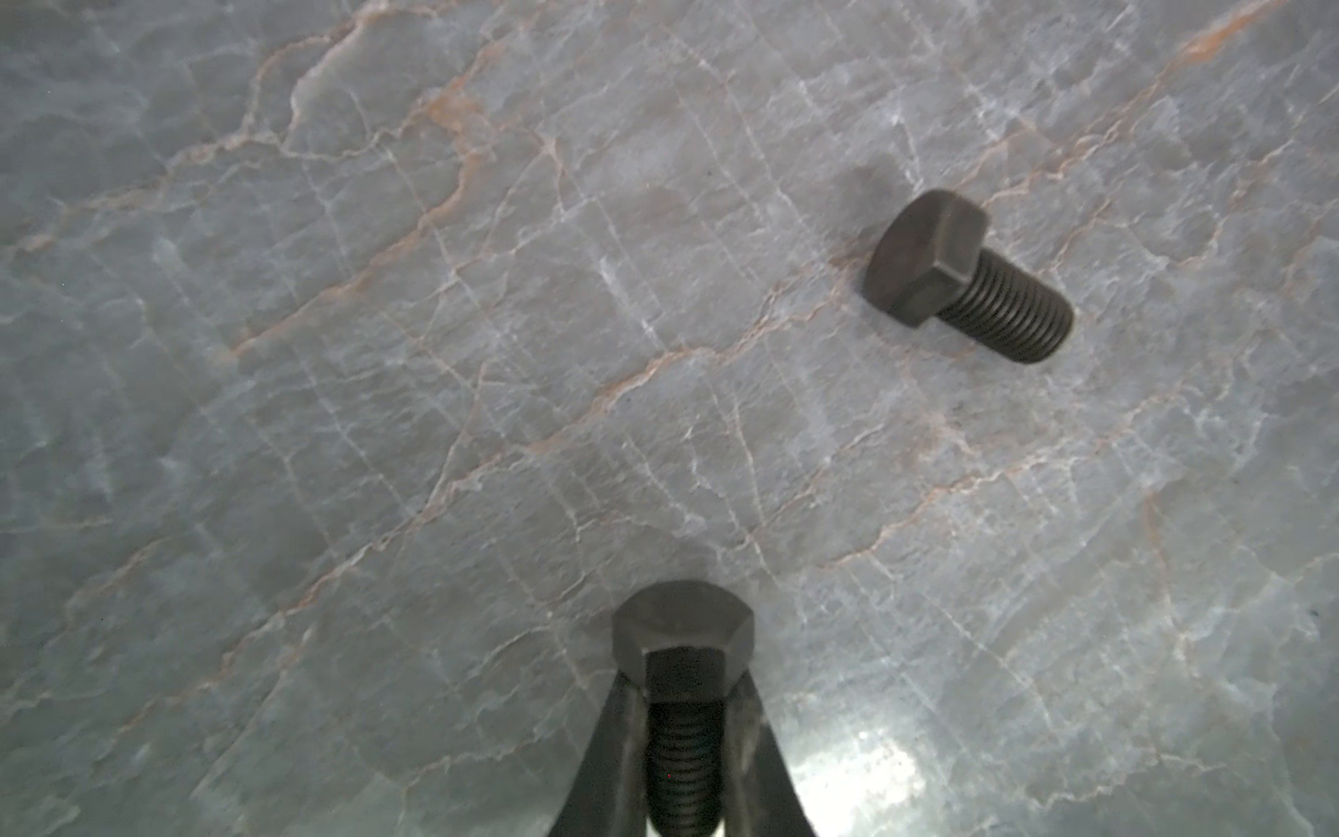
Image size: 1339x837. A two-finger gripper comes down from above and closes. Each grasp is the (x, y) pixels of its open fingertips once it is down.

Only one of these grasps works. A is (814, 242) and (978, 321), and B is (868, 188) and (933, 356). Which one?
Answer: A

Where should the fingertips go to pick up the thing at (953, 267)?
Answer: [[825, 243], [971, 308]]

